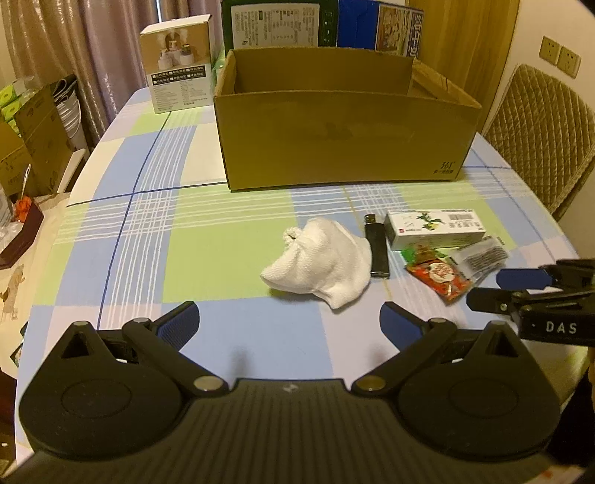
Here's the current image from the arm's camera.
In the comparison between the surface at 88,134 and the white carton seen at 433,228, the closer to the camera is the white carton seen at 433,228.
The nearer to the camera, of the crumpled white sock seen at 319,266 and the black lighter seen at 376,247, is the crumpled white sock.
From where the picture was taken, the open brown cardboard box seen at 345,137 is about 299 mm away.
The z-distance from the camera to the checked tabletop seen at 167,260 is 277 mm.
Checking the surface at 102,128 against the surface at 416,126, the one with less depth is the surface at 416,126.
